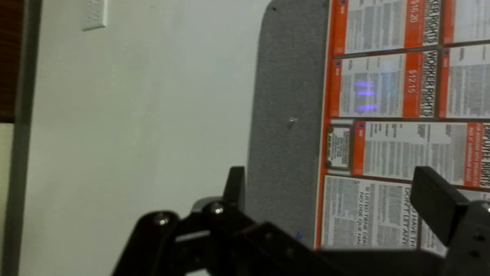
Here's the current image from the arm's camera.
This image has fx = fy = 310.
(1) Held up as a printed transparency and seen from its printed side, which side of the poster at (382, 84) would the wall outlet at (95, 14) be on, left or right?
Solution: left
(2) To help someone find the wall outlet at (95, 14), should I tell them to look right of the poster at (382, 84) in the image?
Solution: no
